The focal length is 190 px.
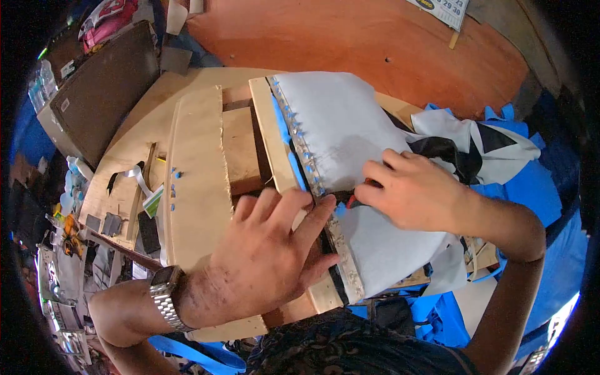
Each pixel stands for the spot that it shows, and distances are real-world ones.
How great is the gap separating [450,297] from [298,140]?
186.0 cm

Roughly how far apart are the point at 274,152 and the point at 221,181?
79 millimetres

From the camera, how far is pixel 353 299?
171 mm

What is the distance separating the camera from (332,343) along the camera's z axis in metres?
0.313

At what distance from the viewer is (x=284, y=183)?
0.753ft

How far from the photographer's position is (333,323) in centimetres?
32.4

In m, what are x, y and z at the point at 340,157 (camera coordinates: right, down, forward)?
(0.048, -0.037, 0.241)

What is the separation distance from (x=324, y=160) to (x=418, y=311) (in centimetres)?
163.6

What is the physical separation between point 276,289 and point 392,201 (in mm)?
129

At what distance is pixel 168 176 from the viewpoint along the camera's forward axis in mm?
215

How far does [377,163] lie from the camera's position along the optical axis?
0.191 metres

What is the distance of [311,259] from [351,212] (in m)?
0.072

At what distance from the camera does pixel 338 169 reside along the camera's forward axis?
235 mm

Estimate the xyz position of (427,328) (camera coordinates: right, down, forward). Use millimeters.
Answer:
(1096, 1250, 1068)

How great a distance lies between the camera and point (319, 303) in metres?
0.170

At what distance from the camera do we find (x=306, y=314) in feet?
0.568

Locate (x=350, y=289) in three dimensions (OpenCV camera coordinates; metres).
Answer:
(0.049, 0.107, 0.174)

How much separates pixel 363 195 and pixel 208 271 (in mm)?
158
